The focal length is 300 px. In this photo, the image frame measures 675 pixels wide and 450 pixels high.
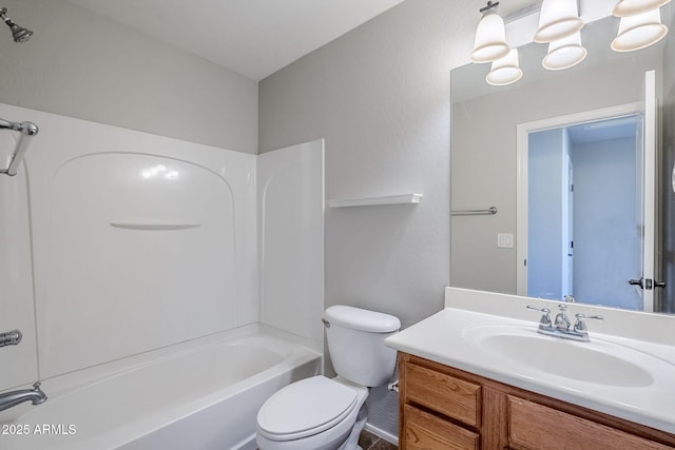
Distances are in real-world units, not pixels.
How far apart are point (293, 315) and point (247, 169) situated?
1.22m

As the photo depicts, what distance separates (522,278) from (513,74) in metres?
0.91

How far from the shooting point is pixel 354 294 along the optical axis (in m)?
1.92

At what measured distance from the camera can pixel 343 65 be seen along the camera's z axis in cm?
197

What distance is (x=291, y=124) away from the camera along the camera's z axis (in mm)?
2307

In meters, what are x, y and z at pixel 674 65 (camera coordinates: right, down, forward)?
(1.16, -0.55, 1.04)

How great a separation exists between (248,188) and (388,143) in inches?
49.8

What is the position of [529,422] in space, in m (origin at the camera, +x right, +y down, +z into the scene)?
(0.53, 0.54, 0.84)

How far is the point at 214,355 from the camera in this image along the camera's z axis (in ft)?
7.14

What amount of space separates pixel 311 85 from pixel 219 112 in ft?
2.47

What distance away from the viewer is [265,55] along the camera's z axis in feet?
7.18

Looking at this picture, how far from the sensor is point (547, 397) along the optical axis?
2.68 ft

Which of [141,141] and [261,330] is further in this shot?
[261,330]

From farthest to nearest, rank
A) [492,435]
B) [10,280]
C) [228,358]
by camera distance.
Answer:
1. [228,358]
2. [10,280]
3. [492,435]

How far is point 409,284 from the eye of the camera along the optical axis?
167 centimetres

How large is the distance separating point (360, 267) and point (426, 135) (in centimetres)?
86

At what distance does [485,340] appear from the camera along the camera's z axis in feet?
3.86

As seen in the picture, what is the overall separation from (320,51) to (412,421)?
2.20 m

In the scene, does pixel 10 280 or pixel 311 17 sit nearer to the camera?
pixel 10 280

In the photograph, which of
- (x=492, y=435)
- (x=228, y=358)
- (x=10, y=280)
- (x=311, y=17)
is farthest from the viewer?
(x=228, y=358)

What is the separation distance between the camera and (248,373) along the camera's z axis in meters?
2.22

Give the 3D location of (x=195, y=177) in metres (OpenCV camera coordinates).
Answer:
(-1.02, -0.34, 2.18)
